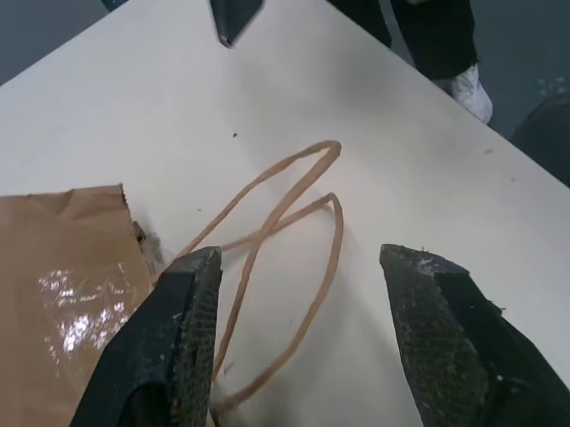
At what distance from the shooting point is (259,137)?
245 millimetres

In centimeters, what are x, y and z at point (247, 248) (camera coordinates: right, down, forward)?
(-1.8, 1.7, 19.5)

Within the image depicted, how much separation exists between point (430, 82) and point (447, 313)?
18.4cm

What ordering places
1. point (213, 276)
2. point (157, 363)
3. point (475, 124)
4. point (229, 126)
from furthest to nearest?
point (229, 126), point (475, 124), point (213, 276), point (157, 363)

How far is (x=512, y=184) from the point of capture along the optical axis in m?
0.170

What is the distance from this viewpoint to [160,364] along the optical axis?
60mm

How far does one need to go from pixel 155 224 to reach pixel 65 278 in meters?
0.086

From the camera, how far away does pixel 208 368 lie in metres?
0.080

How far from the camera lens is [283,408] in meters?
0.146

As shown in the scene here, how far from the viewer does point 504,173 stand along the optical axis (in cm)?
17.4

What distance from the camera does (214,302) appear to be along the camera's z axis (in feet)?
0.300

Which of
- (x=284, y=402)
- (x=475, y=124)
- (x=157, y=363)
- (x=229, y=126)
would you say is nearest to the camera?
(x=157, y=363)

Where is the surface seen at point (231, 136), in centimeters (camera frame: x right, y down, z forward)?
(-3.4, -4.9, 25.7)

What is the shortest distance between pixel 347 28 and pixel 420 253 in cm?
23.5

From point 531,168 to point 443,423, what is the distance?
0.453 ft

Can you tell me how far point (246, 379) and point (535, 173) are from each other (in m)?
0.145

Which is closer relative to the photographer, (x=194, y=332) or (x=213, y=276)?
(x=194, y=332)

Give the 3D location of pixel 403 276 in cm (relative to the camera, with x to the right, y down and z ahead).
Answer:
(2.6, 1.4, 9.1)

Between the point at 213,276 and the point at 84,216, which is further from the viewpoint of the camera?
the point at 84,216

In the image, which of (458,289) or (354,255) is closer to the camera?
(458,289)

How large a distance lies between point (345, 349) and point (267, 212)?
0.081m

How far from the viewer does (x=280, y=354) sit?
157 millimetres

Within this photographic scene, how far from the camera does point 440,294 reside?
2.90 inches
